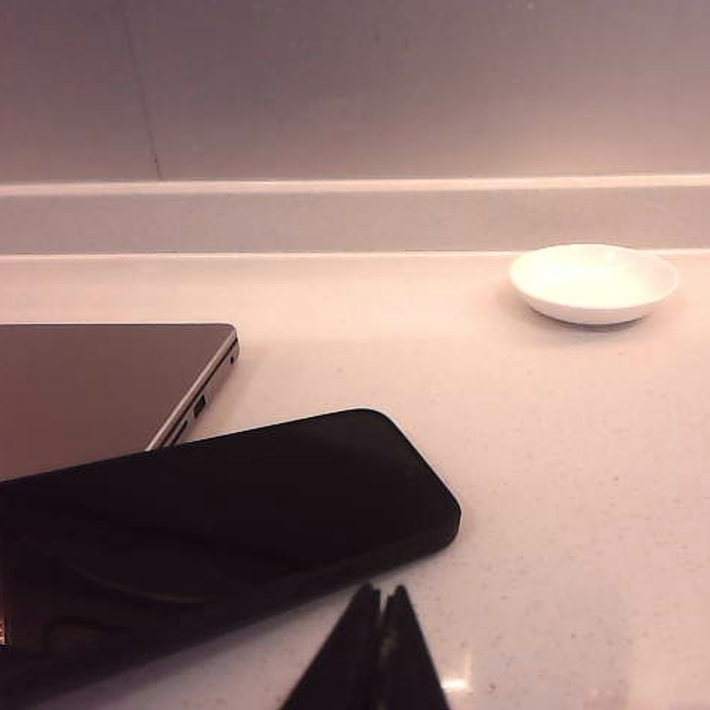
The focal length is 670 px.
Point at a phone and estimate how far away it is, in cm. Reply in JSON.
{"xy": [191, 540], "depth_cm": 22.2}
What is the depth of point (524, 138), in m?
0.48
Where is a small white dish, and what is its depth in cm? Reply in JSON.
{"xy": [593, 283], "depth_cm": 43.9}
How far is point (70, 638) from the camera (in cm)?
18.6
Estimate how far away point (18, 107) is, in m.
0.49
